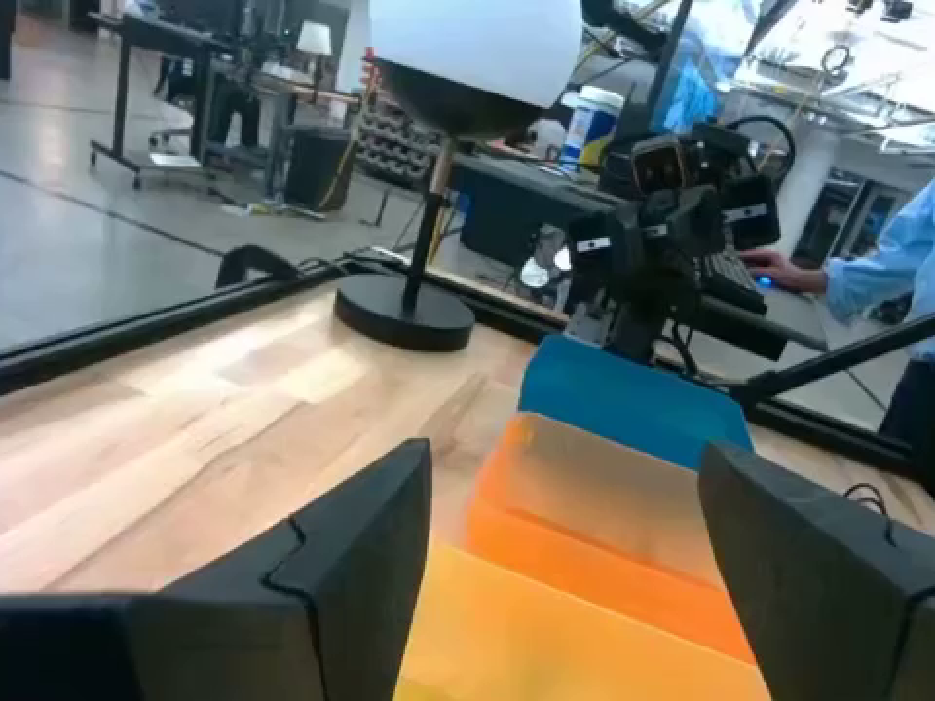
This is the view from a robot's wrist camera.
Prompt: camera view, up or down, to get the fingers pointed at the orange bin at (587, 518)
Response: down

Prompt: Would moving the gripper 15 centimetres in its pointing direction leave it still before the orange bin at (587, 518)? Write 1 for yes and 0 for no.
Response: 1

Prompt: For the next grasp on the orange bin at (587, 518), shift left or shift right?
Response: right

